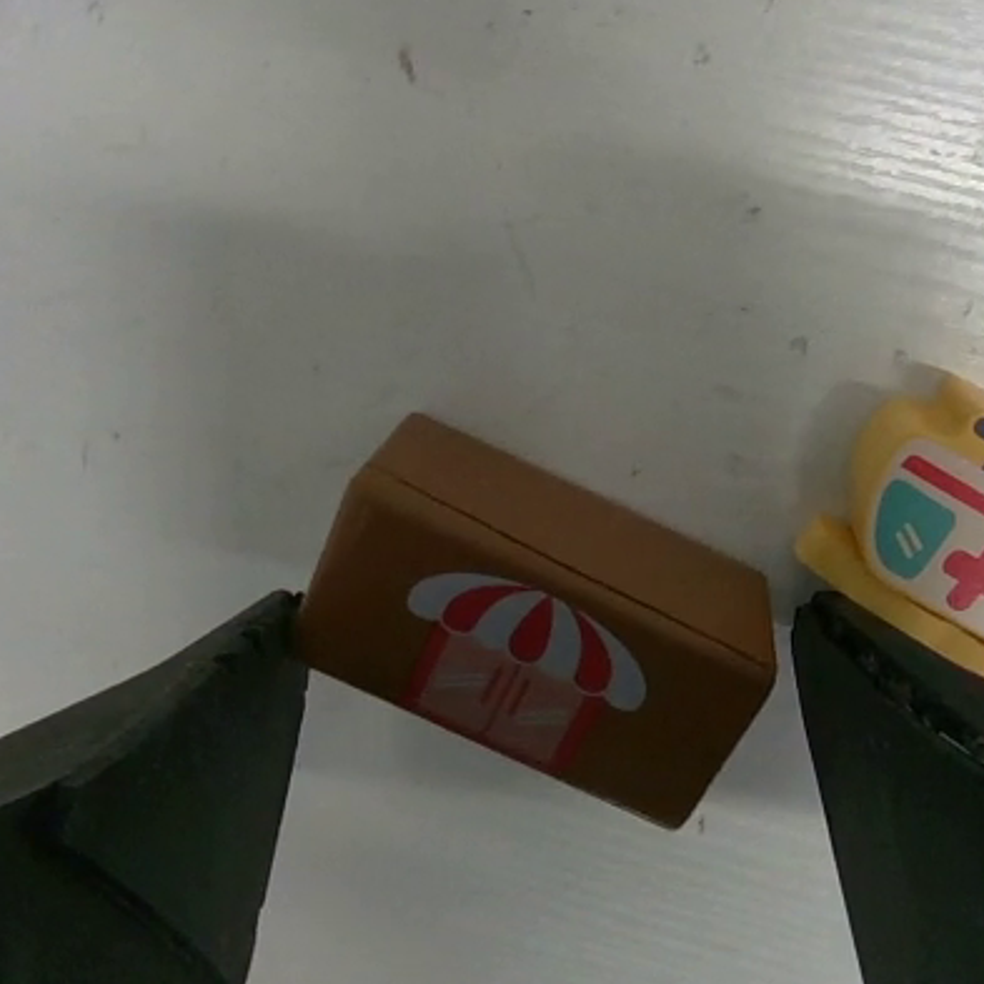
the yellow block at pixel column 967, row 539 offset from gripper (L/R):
0.055 m to the right.
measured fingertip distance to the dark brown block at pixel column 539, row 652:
0.020 m.
